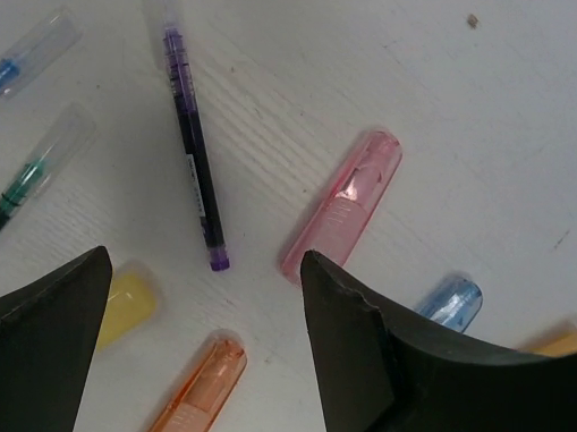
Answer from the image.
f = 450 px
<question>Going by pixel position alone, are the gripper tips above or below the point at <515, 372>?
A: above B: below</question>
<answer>A</answer>
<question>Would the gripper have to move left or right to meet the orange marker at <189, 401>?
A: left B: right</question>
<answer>A</answer>
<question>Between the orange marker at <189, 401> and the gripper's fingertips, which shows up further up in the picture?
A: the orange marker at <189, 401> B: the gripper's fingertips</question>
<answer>B</answer>
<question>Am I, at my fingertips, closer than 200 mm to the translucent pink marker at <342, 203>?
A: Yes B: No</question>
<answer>A</answer>
